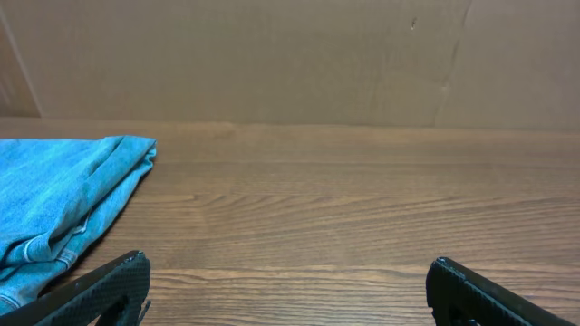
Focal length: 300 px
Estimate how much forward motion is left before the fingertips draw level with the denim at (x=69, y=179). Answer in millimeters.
Approx. 219 mm

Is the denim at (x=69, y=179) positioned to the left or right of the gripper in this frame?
Left

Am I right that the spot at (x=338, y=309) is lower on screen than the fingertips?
Yes

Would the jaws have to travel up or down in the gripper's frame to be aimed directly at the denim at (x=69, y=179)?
Down

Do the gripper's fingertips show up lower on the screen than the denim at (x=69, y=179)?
Yes

